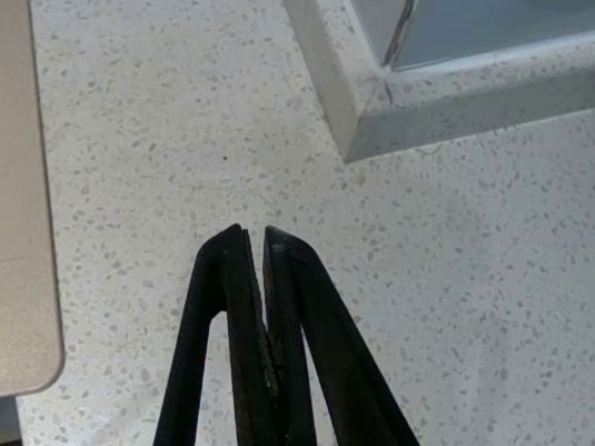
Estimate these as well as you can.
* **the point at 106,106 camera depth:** 0.38 m.
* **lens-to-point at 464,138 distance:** 0.40 m.
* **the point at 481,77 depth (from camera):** 0.35 m.
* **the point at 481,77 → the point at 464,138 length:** 0.05 m.
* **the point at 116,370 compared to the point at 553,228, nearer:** The point at 116,370.
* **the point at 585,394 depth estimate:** 0.35 m.
